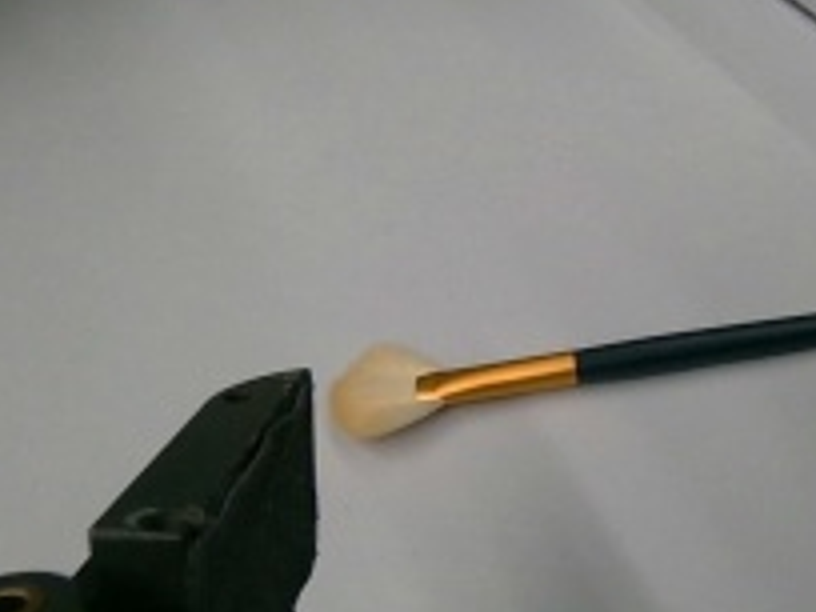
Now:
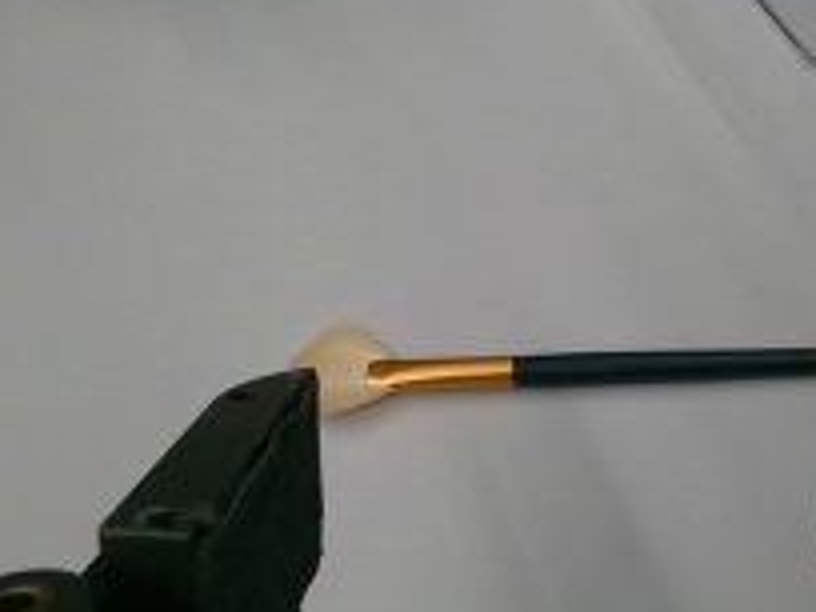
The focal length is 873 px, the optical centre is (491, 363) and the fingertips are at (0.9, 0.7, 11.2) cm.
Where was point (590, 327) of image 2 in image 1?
[649, 313]
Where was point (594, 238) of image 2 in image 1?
[637, 225]
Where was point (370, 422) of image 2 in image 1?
[422, 438]
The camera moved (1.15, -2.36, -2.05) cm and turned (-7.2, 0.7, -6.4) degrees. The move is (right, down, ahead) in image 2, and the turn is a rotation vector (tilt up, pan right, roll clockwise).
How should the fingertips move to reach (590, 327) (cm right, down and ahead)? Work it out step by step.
In image 1: (649, 313)
Lens distortion: small
Corrected for the turn = (649, 313) rotated by (7.2, -0.7, 6.4) degrees = (651, 220)
Parallax in y = 220 - 327 = -107 px
Pixels from centre = 220 - 363 = -143 px
Depth = (focal length * move down - pixels from centre * move ahead) / parallax = (873 * (-2.36) - (-143) * (-2.05)) / (-107) = (-2060.28 - 293.15) / (-107) = -2353.43 / (-107) = 22.0 cm
Right of the camera = (x - centre x) * depth / focal length = (590 - 491) * 22.0 / 873 = 2.5 cm
Down from the camera = (y - centre y) * depth / focal length = (327 - 363) * 22.0 / 873 = -0.9 cm
From the fingertips = (right, down, depth) - fingertips = (2.5, -0.9, 22.0) - (0.9, 0.7, 11.2) = (1.6, -1.6, 10.8) cm
Between the fingers? no
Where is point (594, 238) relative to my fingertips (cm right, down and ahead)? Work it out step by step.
In image 1: (637, 225)
Lens distortion: small
Corrected for the turn = (637, 225) rotated by (7.2, -0.7, 6.4) degrees = (651, 128)
Parallax in y = 128 - 238 = -110 px
Pixels from centre = 128 - 363 = -235 px
Depth = (focal length * move down - pixels from centre * move ahead) / parallax = (873 * (-2.36) - (-235) * (-2.05)) / (-110) = (-2060.28 - 481.75) / (-110) = -2542.03 / (-110) = 23.1 cm
Right of the camera = (x - centre x) * depth / focal length = (594 - 491) * 23.1 / 873 = 2.7 cm
Down from the camera = (y - centre y) * depth / focal length = (238 - 363) * 23.1 / 873 = -3.3 cm
From the fingertips = (right, down, depth) - fingertips = (2.7, -3.3, 23.1) - (0.9, 0.7, 11.2) = (1.8, -4.0, 11.9) cm
Between the fingers? no
